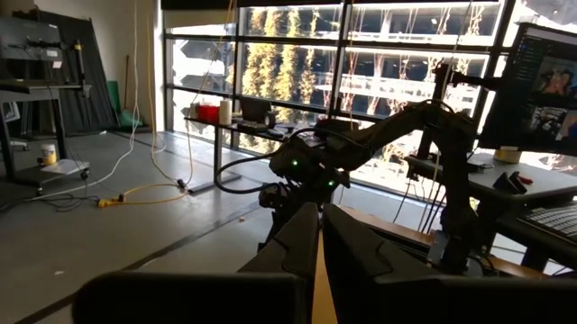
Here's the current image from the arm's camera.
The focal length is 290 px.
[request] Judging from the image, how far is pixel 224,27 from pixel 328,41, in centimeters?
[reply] 153 cm
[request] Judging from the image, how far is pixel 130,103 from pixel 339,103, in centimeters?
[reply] 331 cm
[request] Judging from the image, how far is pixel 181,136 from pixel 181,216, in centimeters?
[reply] 260 cm
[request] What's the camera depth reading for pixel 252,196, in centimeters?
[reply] 297 cm
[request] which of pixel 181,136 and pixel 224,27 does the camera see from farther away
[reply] Pixel 181,136
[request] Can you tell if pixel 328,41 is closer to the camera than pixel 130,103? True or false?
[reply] True
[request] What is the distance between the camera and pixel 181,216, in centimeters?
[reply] 245 cm
